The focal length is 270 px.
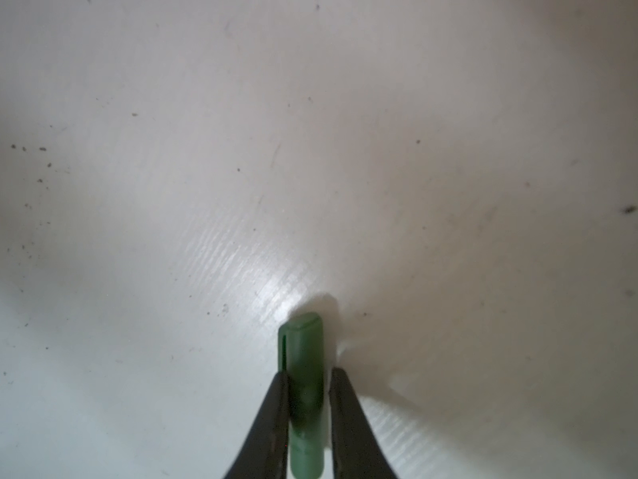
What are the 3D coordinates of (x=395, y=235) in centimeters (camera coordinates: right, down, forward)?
(2.3, -0.1, 8.4)

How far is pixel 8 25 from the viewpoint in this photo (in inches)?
3.92

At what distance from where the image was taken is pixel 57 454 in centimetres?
15.2

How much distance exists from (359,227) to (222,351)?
73mm

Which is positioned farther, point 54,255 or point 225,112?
point 54,255

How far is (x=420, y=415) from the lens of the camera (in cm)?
9.6

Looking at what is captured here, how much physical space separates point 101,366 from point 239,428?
74 millimetres

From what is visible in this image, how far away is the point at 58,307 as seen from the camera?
0.125m

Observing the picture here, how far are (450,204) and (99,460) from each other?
20.7 centimetres

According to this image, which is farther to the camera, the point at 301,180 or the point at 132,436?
the point at 132,436

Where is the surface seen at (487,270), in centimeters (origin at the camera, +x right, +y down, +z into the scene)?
(4.9, 0.8, 8.0)

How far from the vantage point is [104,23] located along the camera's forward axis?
0.089 m

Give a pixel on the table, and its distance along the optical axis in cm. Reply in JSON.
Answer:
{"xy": [456, 165], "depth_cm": 7.6}

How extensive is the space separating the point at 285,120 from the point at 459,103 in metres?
0.049

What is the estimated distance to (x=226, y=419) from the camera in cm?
11.5

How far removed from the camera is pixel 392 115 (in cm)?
7.6

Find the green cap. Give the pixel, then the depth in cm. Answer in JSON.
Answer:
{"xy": [304, 344], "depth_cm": 8.9}

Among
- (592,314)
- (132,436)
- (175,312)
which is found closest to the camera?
(592,314)

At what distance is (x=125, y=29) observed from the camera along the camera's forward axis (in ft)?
0.288
